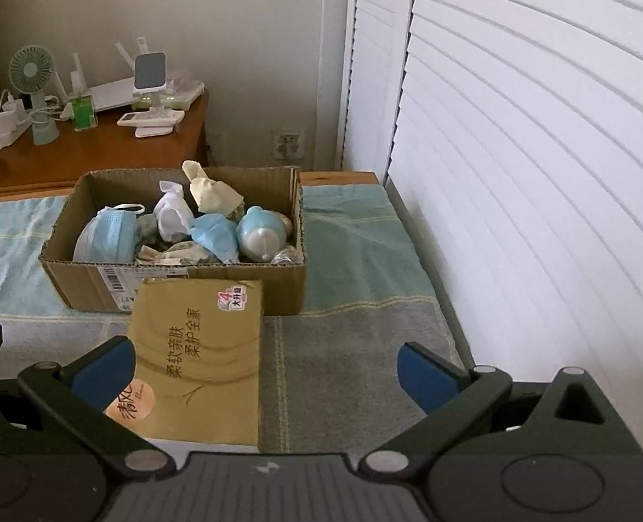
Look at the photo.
Q: If you measured from the camera, how much farther would the surface at (33, 53) be than the surface at (456, 170) (centimetres)? Leave out the unit.
A: 21.0
Q: Looking at this photo, is the surface at (69, 126) or the surface at (375, 501) farther from where the picture was taken?
A: surface at (69, 126)
Q: Distance from camera to the surface at (596, 412): does it exceed 3 cm?
A: Yes
Q: From the camera, how far is the surface at (212, 179) (centimetres)? Leave out the unit.
A: 39.5
Q: In this picture, how far from the camera is the surface at (46, 393) (centimetres)? Leave out the unit.
A: 6.8
